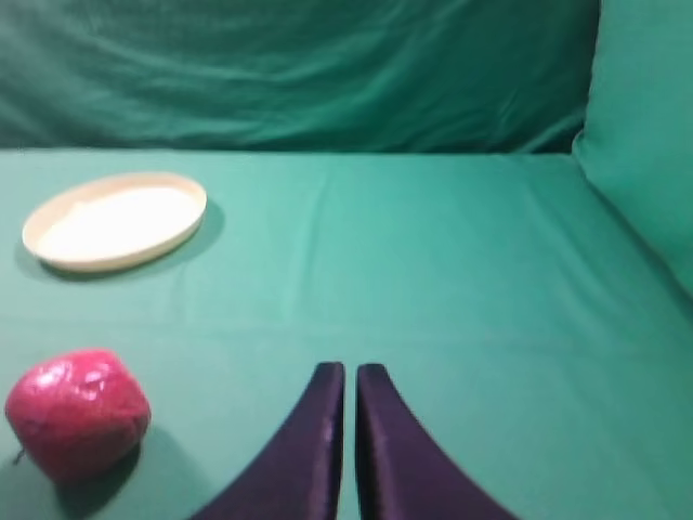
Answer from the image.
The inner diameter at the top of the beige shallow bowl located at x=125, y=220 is 178mm.
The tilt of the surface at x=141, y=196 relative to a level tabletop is 4 degrees.
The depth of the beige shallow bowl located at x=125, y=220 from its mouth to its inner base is 18mm.
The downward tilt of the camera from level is 36 degrees.
